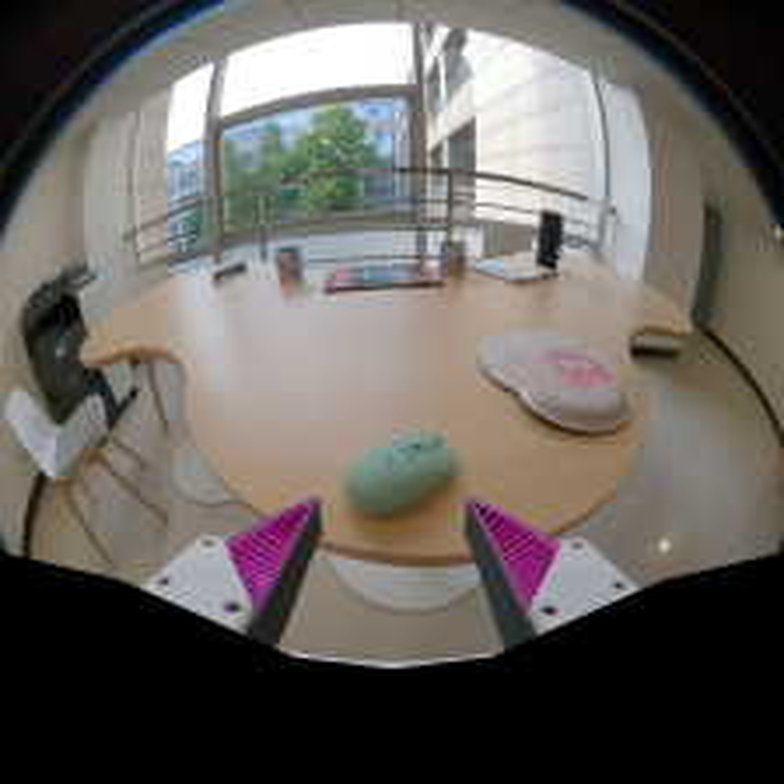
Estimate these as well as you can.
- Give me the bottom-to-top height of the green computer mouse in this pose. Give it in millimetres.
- It's 31 mm tall.
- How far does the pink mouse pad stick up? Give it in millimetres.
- I'd say 21 mm.
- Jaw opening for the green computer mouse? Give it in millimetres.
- Best guess: 49 mm.
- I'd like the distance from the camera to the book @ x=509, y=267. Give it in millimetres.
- I'd say 813 mm.
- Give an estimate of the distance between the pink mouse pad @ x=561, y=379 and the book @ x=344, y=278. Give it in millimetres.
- The distance is about 564 mm.
